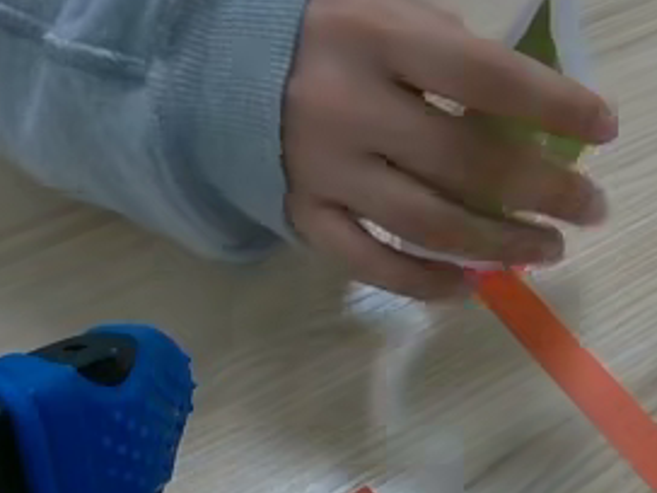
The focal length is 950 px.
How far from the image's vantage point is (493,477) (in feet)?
1.061

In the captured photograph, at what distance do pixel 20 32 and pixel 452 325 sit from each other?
18.2cm

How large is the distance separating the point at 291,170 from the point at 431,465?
0.114 m

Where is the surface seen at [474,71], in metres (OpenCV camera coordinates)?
(0.041, -0.049, 0.269)

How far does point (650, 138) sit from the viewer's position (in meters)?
0.439

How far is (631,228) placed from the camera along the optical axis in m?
0.401

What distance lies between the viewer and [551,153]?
0.291m

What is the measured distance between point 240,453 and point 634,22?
1.044 ft

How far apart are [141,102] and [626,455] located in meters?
0.203

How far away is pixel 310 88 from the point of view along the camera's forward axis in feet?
0.938

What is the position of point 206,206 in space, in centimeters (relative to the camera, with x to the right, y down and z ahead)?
(-3.9, -1.3, 32.8)

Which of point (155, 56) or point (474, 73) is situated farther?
point (155, 56)

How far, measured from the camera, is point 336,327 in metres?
0.371

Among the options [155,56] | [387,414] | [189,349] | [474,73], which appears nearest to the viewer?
[474,73]

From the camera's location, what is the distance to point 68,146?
13.44 inches

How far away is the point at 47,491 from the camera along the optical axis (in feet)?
0.305

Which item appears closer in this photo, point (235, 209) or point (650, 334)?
point (235, 209)

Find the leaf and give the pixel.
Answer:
[537,47]
